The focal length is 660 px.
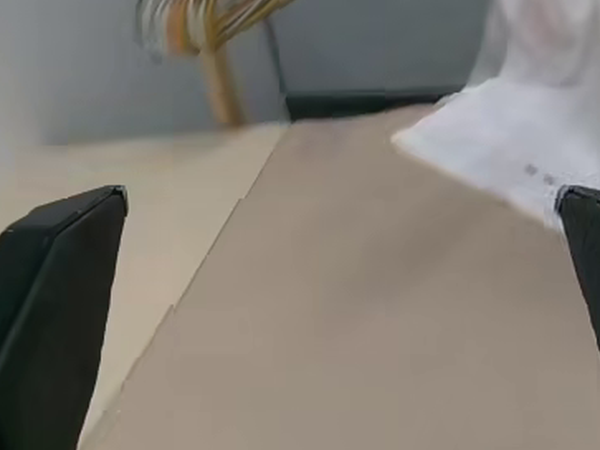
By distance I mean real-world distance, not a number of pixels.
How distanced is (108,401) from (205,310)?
10.0cm

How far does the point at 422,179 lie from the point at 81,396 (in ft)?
1.745

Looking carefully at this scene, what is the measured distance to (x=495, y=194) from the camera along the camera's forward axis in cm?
53.9

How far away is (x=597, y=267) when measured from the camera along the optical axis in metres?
0.096

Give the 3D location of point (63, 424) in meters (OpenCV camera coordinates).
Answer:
(-0.027, 0.023, 0.075)

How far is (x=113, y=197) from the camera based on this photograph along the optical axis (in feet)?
0.316

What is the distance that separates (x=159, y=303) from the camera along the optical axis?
51.4 centimetres

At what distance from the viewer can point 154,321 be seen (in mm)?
491

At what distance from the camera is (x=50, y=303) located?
70 millimetres

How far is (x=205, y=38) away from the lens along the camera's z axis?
661 mm

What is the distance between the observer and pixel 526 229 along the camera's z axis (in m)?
0.488

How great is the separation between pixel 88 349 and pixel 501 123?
0.611m

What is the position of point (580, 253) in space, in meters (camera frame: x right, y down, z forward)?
(0.043, 0.004, 0.102)

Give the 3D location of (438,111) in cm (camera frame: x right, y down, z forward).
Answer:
(14.8, -12.1, 69.6)

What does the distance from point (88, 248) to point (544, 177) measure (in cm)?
51.1

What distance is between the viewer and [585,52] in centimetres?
57.7
